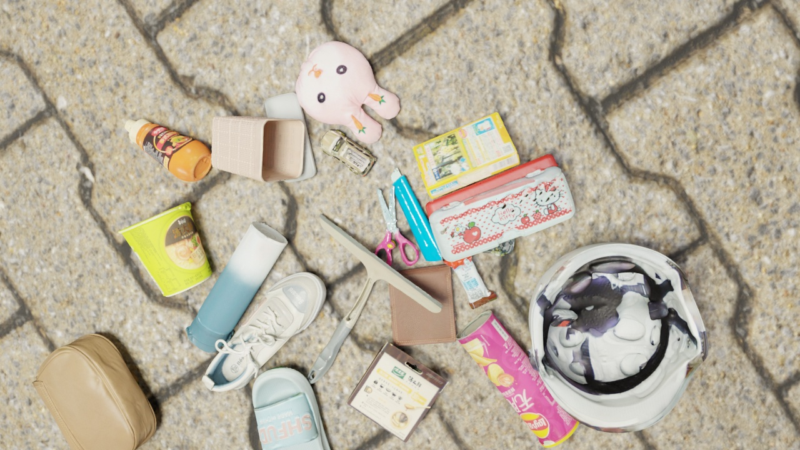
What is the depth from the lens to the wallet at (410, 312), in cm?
89.6
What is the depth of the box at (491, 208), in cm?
83.5
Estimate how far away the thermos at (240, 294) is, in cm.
90.7
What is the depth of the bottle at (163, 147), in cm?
90.1
